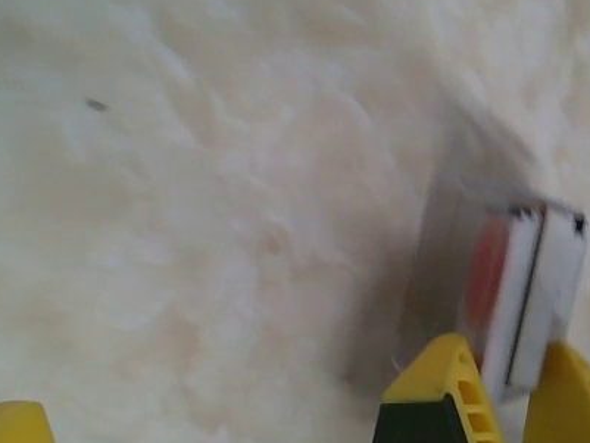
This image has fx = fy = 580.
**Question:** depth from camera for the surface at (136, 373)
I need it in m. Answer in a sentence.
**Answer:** Its depth is about 0.23 meters.

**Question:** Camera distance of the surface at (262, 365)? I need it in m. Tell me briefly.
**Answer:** Close to 0.26 meters.

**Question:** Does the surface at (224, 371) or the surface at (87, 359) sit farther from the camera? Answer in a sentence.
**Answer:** I'd go with the surface at (224, 371).

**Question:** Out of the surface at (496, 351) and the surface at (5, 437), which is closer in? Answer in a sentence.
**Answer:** It's the surface at (5, 437).

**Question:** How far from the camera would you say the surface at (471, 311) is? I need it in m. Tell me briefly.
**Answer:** 0.27 meters.

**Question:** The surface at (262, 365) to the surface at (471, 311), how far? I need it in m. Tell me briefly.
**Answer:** roughly 0.10 meters

